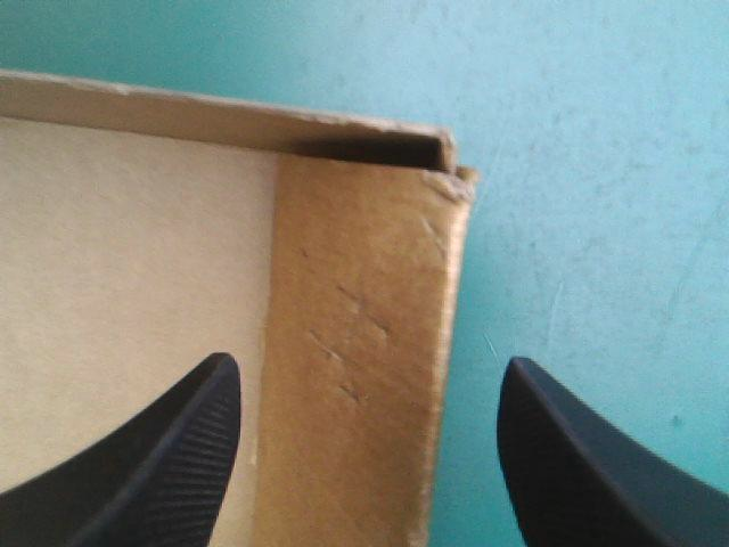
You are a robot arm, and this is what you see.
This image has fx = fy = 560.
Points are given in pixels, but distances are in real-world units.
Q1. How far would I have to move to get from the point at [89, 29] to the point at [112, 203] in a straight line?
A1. roughly 69 millimeters

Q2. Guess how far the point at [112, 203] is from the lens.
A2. roughly 227 millimeters

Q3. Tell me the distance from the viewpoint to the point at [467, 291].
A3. roughly 222 millimeters

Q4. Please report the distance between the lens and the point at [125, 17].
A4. roughly 222 millimeters

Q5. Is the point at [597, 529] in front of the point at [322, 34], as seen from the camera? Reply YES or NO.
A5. YES

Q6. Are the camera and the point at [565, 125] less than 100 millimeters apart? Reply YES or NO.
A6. NO

